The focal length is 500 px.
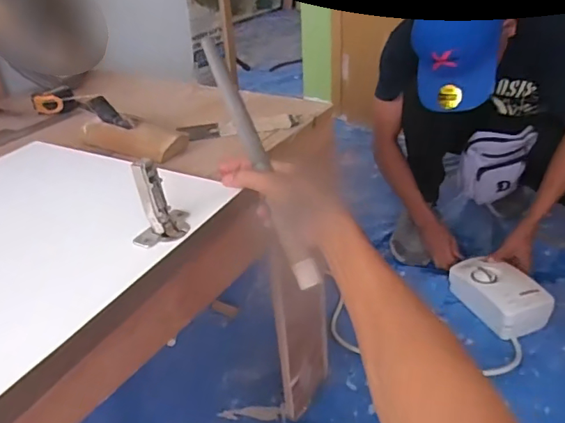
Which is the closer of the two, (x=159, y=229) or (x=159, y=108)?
(x=159, y=229)

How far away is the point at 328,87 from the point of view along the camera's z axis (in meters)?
2.395

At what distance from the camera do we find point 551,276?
1391 mm

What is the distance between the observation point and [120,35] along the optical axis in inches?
53.09

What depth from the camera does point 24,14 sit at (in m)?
0.987

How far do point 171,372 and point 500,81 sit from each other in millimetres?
1131

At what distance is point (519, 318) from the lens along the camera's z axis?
3.681 feet

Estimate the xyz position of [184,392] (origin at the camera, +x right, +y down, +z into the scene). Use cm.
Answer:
(-21.1, 38.8, 106.6)

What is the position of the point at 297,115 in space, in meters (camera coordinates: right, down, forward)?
(0.021, -0.144, 0.752)

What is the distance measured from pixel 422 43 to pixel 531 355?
71.1cm

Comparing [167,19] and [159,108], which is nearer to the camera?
[159,108]

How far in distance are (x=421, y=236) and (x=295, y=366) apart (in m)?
0.562

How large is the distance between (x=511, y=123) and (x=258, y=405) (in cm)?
98.6

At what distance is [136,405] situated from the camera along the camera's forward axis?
1.036 meters

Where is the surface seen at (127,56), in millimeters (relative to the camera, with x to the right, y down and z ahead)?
(-424, -427, 1353)

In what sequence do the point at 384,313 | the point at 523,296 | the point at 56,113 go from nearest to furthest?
the point at 384,313 → the point at 56,113 → the point at 523,296

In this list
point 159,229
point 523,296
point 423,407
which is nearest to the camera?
point 423,407

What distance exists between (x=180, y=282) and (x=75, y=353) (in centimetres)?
20.8

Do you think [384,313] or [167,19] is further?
[167,19]

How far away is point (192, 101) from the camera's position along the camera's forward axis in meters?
0.876

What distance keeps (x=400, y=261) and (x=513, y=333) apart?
14.03 inches

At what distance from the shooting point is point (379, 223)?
158.1cm

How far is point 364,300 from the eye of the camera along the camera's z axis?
395 millimetres
